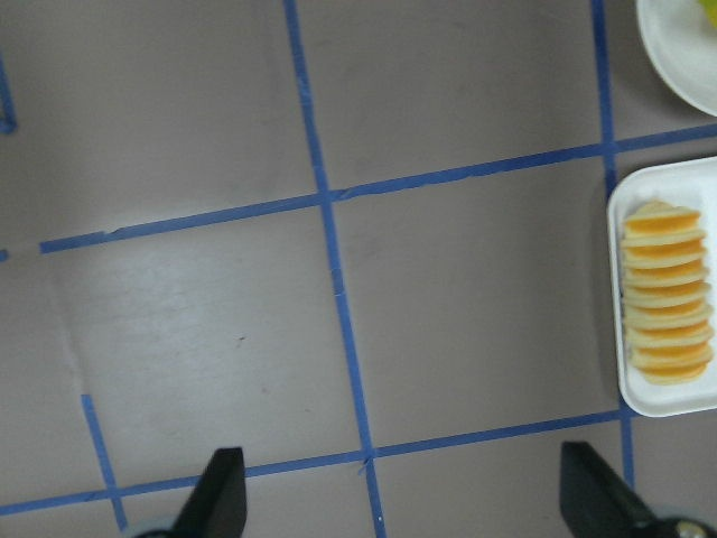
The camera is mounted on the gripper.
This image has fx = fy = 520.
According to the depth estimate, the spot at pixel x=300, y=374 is 472 millimeters from the camera.
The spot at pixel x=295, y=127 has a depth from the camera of 430 millimeters.
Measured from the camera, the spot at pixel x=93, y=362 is 472 millimeters away.
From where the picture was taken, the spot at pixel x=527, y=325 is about 461 millimeters away.
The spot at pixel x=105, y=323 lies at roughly 464 millimeters from the camera.
